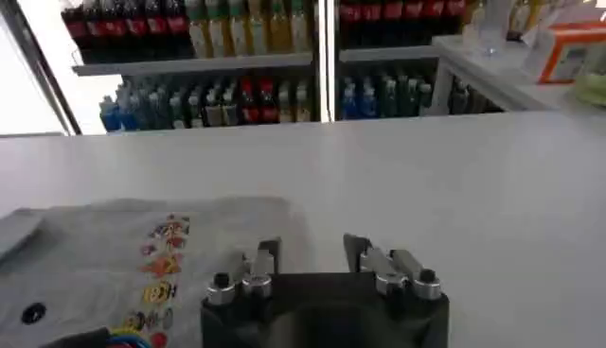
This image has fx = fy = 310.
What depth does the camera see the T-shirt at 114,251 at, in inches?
About 11.0 in.
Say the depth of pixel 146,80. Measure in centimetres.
141.8 cm from the camera.
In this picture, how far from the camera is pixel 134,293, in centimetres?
About 24.0 cm.
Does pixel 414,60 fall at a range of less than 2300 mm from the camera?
Yes.
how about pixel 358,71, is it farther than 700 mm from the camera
Yes.
